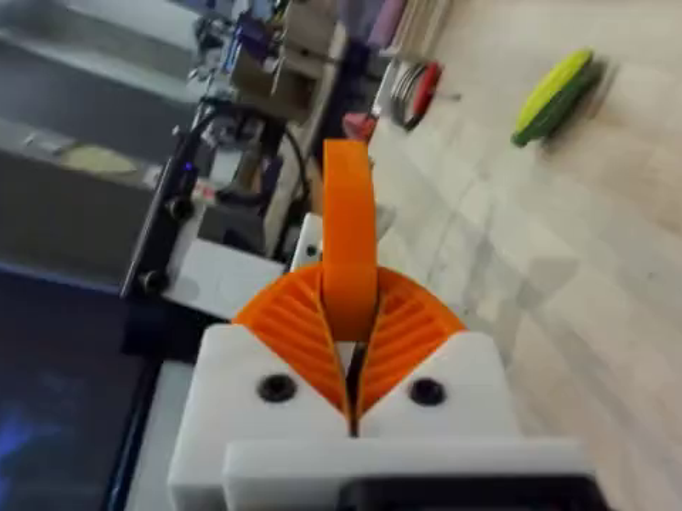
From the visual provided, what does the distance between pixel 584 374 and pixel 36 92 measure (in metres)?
5.296

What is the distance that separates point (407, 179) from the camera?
0.744m

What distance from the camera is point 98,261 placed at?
3.342m

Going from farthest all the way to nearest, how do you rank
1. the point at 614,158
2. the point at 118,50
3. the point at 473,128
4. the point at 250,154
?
the point at 118,50 > the point at 250,154 > the point at 473,128 > the point at 614,158

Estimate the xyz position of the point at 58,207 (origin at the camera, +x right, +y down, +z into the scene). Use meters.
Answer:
(-1.723, -0.292, 3.164)

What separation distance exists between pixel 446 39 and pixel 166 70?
5.724m

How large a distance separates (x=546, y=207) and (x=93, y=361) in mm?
2752

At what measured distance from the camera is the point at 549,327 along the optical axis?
395 millimetres

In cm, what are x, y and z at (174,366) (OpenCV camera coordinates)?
(-82.5, 55.1, 257.4)

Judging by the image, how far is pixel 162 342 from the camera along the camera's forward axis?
2051 millimetres

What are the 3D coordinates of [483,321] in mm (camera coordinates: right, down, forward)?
(130, 60, 476)

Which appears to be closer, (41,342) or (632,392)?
(632,392)

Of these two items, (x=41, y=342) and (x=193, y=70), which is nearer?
(x=41, y=342)

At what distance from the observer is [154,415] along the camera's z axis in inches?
90.67

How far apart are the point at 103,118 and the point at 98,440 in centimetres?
337.3

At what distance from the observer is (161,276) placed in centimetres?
41.8

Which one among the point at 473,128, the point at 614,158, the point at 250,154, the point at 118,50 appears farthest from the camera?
the point at 118,50

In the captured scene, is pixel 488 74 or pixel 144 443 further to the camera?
pixel 144 443

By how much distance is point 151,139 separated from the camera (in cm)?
478.2

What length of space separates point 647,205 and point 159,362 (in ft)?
8.546

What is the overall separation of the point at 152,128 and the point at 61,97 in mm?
811

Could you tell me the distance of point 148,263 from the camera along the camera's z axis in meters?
0.414

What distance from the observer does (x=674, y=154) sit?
0.329 metres
